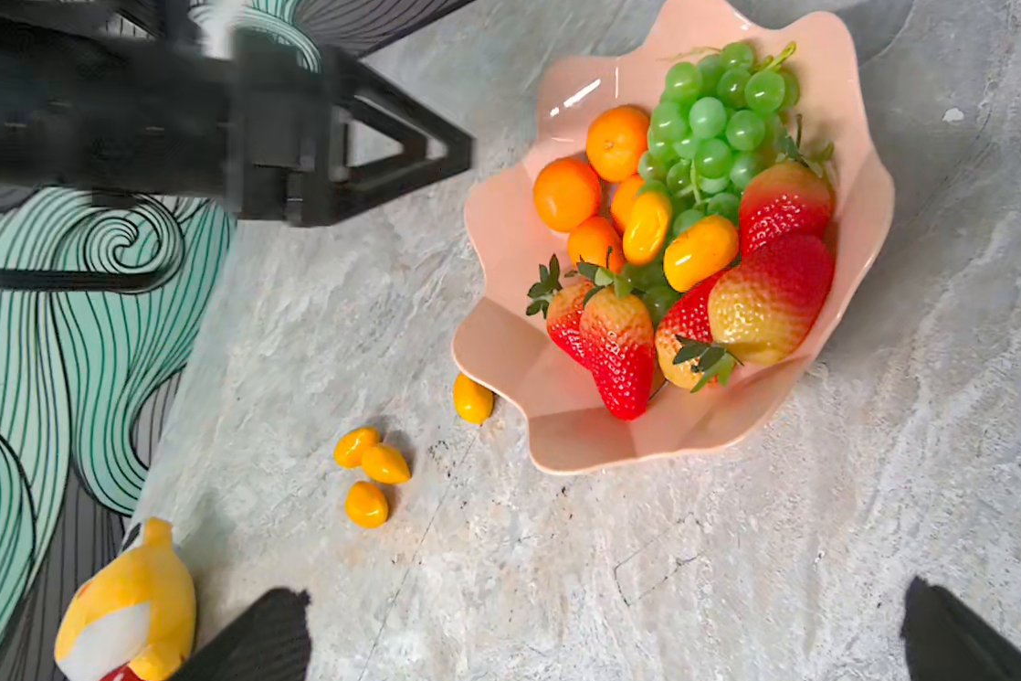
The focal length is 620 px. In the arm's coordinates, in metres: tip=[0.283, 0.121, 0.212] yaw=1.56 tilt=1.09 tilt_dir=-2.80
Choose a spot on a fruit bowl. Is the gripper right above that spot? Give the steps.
Fruit bowl: at (598, 432)
Where the gripper would land: (879, 630)
Error right in the picture ≈ -0.103 m
Error up in the picture ≈ 0.080 m
Picture right, in the arm's axes = (cos(yaw), sin(yaw)) = (cos(1.56), sin(1.56)) = (0.011, 1.000)
Picture up, in the arm's axes = (-sin(yaw), cos(yaw)) = (-1.000, 0.011)
Move = error right × picture right + error up × picture up = -0.103 × (0.011, 1.000) + 0.080 × (-1.000, 0.011) = (-0.081, -0.102) m
Goal = tip + move = (0.283, 0.121) + (-0.081, -0.102) = (0.202, 0.019) m
Length of the move = √((-0.081)² + (-0.102)²) = 0.130 m
Lined up (within 0.02 m)? 0.130 ≥ 0.02, so no
